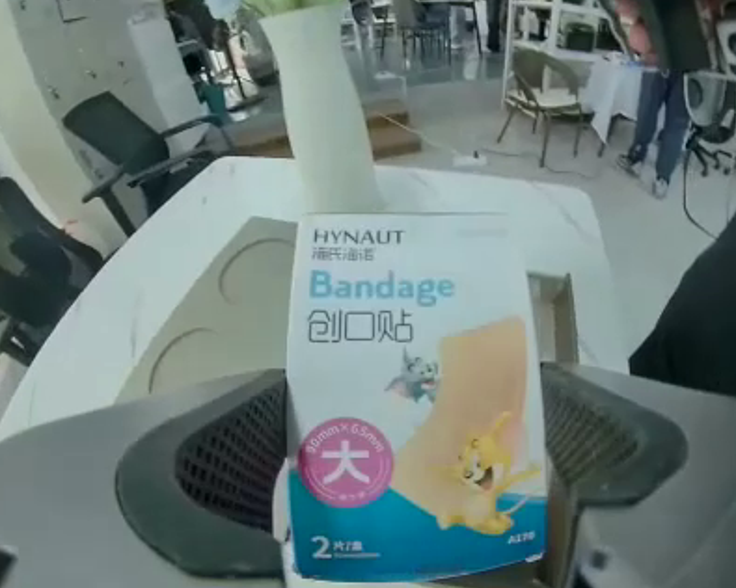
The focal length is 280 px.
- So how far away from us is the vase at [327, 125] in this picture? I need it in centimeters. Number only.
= 26.0
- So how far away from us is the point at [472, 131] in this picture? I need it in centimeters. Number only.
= 189.5
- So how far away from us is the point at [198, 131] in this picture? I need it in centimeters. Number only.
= 203.3
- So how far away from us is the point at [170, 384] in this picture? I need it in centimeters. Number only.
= 21.2
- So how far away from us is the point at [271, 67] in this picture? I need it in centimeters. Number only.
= 272.1
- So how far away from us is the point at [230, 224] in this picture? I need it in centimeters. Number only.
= 40.1
